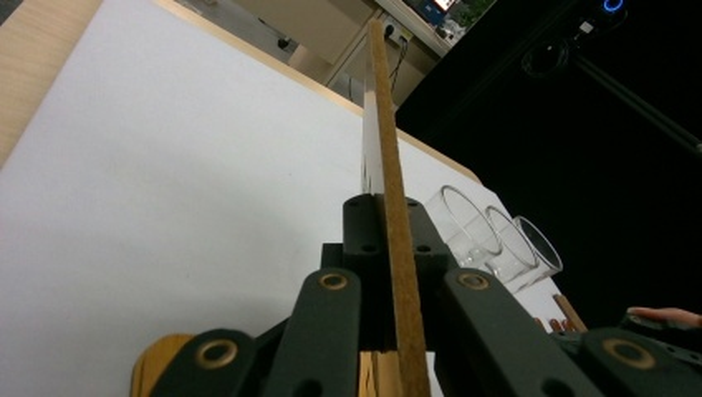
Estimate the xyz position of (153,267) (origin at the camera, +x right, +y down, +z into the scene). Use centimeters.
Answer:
(-10.6, 3.7, 19.3)

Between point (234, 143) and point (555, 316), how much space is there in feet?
1.692

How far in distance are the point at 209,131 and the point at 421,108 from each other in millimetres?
1576

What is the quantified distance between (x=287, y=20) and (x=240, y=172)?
153.9 cm

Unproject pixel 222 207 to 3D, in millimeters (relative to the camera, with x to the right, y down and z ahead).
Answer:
(-89, 6, 252)

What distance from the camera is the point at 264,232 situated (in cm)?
26.2

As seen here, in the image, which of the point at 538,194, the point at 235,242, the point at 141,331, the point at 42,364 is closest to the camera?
the point at 42,364

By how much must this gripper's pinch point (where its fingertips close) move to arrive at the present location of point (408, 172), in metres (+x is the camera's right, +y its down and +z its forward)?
(0.074, -0.046, 0.406)

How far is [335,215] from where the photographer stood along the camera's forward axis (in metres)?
0.334

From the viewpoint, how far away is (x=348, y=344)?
0.054 metres

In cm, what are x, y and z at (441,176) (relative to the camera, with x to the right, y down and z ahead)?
(15.3, -3.9, 60.4)

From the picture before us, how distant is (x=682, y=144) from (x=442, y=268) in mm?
1441

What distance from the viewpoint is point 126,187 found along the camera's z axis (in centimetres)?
21.3

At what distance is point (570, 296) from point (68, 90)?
1.457m

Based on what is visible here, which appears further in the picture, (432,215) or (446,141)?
(446,141)

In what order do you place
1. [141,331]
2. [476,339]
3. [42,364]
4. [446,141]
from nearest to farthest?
[476,339], [42,364], [141,331], [446,141]

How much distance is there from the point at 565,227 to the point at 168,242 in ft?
4.653

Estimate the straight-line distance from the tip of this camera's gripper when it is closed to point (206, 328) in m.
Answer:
0.130

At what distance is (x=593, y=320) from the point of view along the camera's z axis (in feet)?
3.900

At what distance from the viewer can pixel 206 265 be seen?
0.703 ft

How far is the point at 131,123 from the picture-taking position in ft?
0.814

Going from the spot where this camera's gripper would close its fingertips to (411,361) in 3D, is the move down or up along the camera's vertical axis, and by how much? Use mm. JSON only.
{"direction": "down", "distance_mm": 19}

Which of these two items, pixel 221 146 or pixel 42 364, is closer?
pixel 42 364

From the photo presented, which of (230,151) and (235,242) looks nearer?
(235,242)

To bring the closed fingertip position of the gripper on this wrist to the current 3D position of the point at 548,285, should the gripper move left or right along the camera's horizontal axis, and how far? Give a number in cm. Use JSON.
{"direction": "right", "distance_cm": 33.3}

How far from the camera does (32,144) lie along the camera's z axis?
194mm

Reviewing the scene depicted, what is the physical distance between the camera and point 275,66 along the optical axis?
51.9 cm
